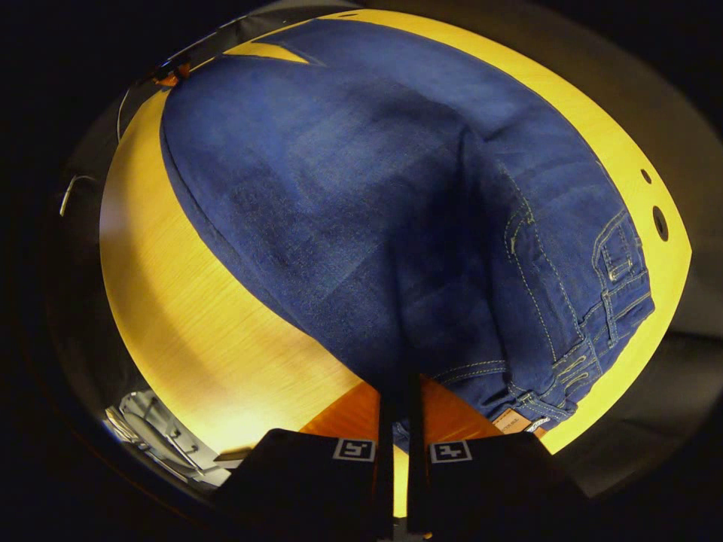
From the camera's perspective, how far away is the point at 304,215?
0.468 ft

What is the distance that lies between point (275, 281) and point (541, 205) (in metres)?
0.187

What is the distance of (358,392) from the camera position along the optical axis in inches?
4.12

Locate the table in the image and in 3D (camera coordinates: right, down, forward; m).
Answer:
[200,339], at (-0.130, 0.058, 0.153)

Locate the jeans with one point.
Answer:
(366,196)

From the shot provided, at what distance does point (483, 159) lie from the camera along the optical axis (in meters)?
0.138

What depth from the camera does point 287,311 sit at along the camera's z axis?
13.9 cm

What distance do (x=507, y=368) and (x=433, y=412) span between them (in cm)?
7.4

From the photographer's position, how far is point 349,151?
138mm

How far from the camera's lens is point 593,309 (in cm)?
11.5

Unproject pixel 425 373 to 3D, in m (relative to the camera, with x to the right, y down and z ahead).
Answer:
(0.034, 0.066, 0.122)

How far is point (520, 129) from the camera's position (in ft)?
0.447

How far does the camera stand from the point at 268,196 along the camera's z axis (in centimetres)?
14.6

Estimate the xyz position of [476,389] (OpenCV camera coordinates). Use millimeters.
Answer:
(67, 83, 118)

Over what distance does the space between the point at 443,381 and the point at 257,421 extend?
6.12 inches

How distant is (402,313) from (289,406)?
4.60 inches
